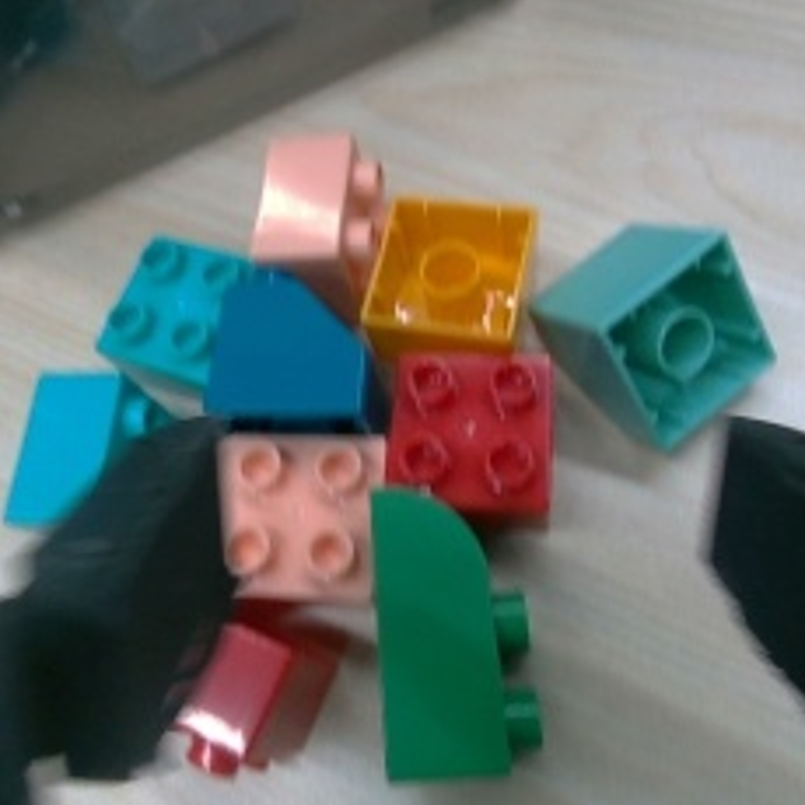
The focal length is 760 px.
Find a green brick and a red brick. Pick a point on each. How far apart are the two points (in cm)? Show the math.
Green brick: at (446, 638), depth: about 12.3 cm
Red brick: at (470, 428), depth: about 14.8 cm
Difference in the image plane: about 3.4 cm
Depth difference = 14.8 - 12.3 = 2.5 cm
Distance = sqrt(difference in the image plane^2 + depth difference^2) = sqrt(3.4^2 + 2.5^2) = 4.2 cm
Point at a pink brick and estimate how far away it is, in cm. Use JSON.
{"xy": [299, 519], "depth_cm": 14.7}
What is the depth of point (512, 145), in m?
0.196
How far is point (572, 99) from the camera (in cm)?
19.8
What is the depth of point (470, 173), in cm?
19.5
